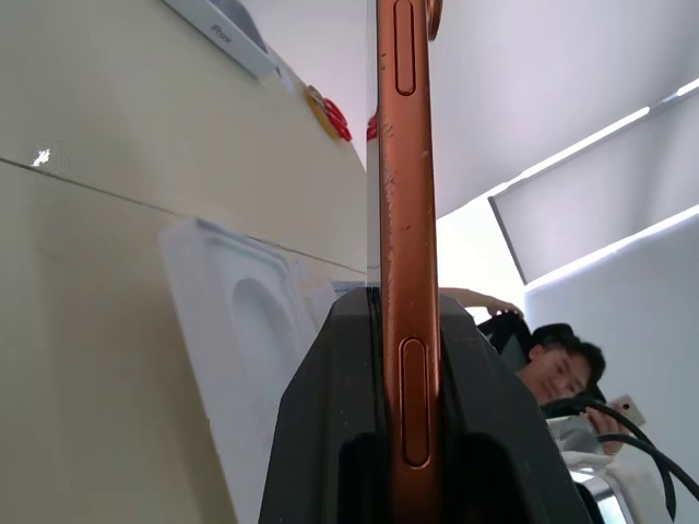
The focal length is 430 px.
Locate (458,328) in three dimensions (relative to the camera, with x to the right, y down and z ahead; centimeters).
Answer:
(1.9, 1.1, 7.5)

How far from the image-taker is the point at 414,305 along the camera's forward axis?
0.06 metres

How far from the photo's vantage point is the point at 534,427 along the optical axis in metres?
0.06

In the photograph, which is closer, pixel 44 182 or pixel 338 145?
pixel 44 182

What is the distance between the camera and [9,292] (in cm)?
14.9

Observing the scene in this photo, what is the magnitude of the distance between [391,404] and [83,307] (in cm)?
15.8

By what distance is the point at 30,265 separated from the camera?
0.528ft

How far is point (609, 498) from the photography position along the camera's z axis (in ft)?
0.63

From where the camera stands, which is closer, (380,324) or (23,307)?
(380,324)

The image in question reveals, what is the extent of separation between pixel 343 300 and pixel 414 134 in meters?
0.03

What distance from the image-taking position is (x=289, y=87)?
0.65 meters

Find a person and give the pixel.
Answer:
(557, 366)

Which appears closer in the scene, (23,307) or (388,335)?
(388,335)

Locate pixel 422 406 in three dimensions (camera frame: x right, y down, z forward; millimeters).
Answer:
(10, 20, 61)

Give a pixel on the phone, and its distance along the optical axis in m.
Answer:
(407, 197), 0.068 m

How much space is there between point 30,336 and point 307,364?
0.429 feet

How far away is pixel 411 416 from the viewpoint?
0.06 metres

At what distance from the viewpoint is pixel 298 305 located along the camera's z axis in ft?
1.07
